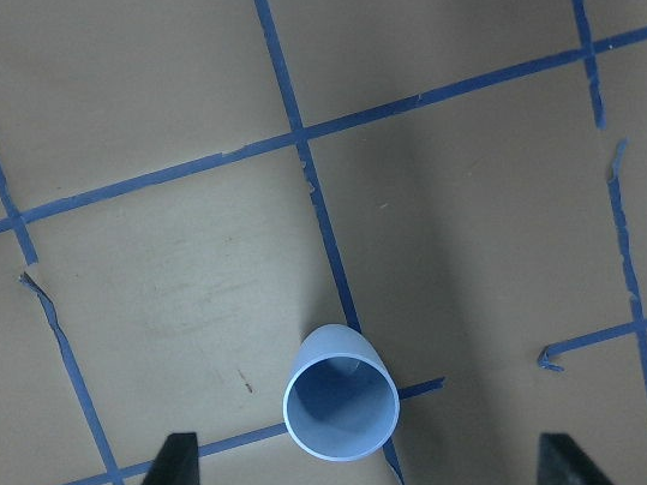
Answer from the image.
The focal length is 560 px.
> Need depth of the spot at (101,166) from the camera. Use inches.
about 17.6 inches
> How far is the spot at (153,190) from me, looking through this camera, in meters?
about 0.453 meters
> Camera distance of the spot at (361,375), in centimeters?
about 47.1 centimeters
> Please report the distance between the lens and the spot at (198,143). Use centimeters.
about 44.8 centimeters
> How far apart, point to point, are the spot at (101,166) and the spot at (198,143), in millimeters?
about 80 millimeters
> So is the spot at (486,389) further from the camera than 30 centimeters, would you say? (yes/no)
yes
